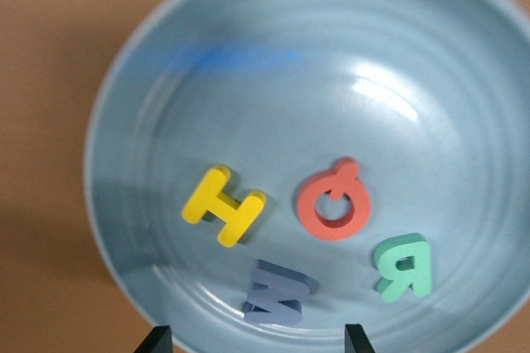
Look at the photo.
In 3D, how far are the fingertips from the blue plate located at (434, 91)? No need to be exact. ~132 mm.
